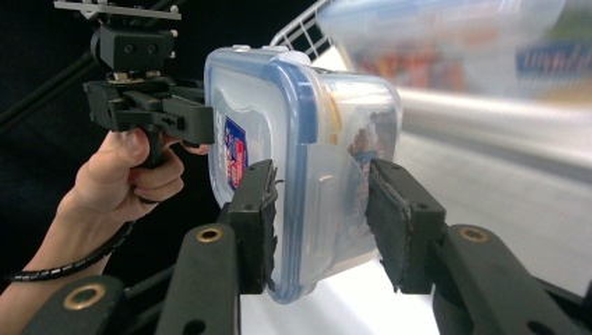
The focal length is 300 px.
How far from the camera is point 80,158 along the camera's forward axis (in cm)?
102.1

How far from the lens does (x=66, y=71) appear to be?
3.009 feet

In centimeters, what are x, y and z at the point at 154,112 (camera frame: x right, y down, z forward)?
(-8.8, -3.5, 19.0)

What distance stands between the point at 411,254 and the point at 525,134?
0.112 meters

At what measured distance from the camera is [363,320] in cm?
32.9

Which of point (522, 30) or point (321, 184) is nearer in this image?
point (321, 184)

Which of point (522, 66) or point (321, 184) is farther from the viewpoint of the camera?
point (522, 66)

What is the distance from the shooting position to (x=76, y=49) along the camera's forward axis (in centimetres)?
94.0

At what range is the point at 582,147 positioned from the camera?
124 mm

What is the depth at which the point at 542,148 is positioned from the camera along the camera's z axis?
133 mm

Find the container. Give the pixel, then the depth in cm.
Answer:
(278,105), 9.7 cm

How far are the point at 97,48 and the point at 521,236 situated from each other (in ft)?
1.320

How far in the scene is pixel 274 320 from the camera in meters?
0.387

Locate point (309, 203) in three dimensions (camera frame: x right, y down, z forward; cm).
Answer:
(0.4, 1.1, 9.4)

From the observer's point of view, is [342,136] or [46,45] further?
[46,45]

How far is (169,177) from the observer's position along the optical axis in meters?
0.255

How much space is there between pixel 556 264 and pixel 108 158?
0.379 meters

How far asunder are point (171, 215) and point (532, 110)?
136.3 centimetres
